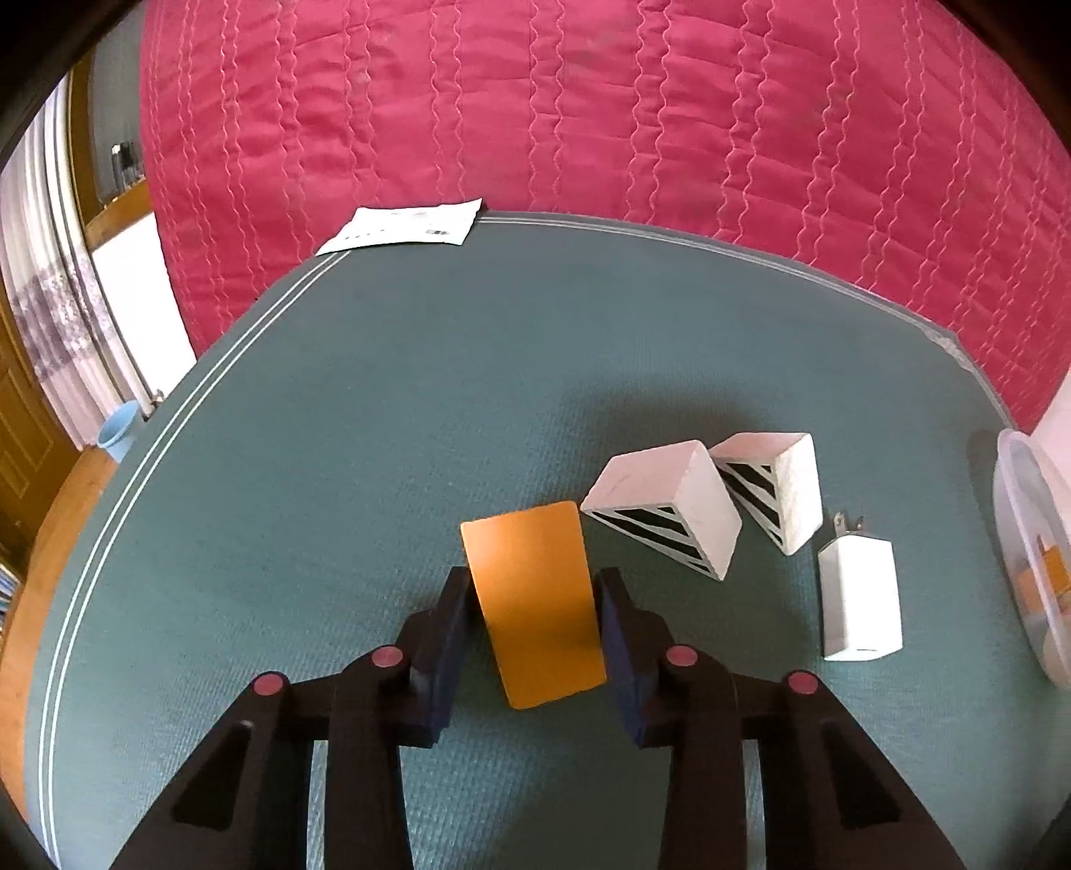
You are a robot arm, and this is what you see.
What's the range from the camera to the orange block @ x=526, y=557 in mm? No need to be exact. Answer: Somewhere near 101 millimetres.
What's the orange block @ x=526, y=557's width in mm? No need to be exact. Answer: I'd say 29 millimetres.
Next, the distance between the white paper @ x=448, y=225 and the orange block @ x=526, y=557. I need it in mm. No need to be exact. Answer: approx 343 millimetres
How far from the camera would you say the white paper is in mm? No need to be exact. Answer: It's roughly 325 millimetres from the lens.
